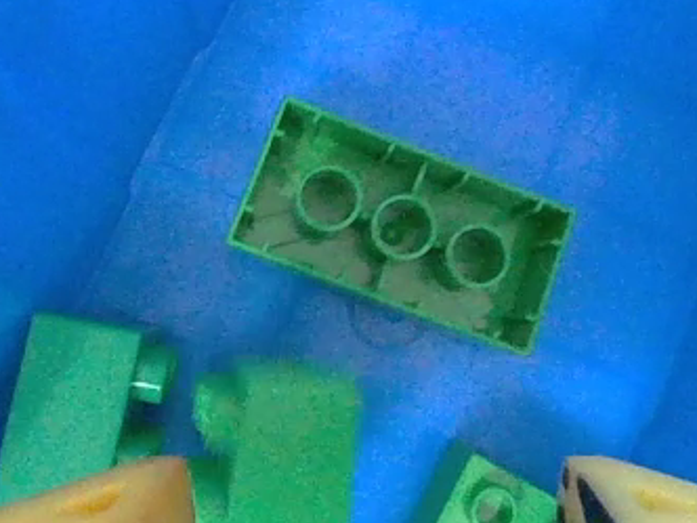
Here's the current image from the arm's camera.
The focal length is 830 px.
### Would pushing the green brick seen at column 74, row 419 toward the green lego seen at column 383, row 219 send it rightward in this image?
yes

### From which side of the photo should a sideways-moving cover start so that the green brick seen at column 74, row 419 stays visible longer than the green lego seen at column 383, row 219, right or left?
right

